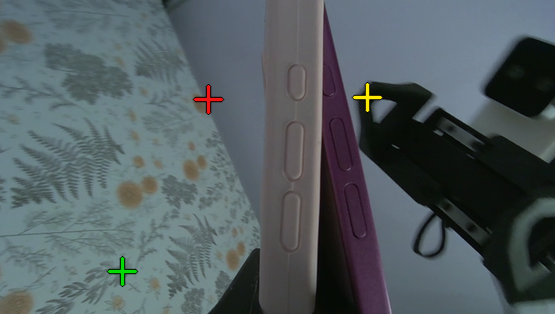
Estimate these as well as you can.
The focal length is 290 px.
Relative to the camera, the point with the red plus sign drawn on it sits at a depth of 0.718 m.
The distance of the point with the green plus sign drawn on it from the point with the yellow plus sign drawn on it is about 0.373 m.
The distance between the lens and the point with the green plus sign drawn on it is 0.375 m.
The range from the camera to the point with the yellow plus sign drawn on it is 0.177 m.
